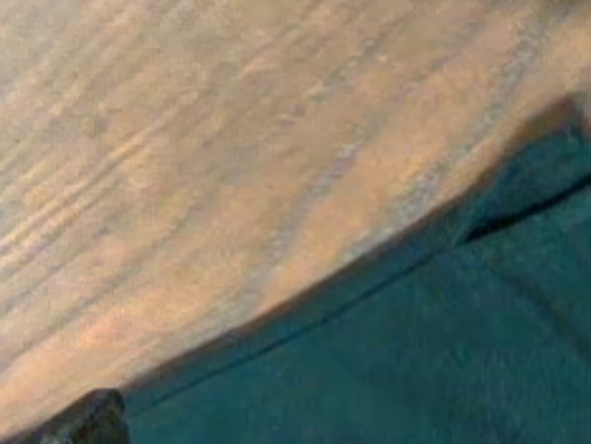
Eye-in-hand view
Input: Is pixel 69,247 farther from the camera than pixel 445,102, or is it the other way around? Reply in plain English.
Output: pixel 69,247
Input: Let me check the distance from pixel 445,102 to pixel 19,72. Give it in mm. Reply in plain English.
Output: Roughly 162 millimeters.
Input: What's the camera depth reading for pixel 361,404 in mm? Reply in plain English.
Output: I'd estimate 251 millimeters.
